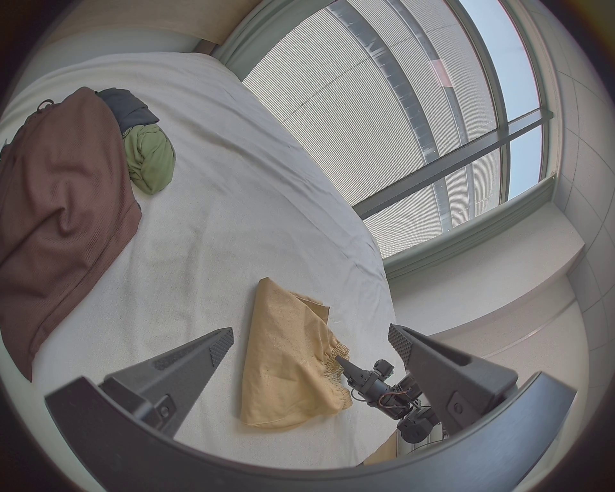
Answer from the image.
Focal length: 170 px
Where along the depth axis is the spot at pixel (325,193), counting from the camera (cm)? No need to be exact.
About 87 centimeters
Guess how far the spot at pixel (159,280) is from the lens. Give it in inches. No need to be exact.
About 7 inches
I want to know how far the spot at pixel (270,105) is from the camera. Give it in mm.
About 865 millimeters
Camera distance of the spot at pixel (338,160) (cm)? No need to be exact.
About 117 centimeters
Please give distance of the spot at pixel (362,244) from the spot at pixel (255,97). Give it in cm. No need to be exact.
About 109 centimeters
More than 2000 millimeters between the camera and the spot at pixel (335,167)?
No
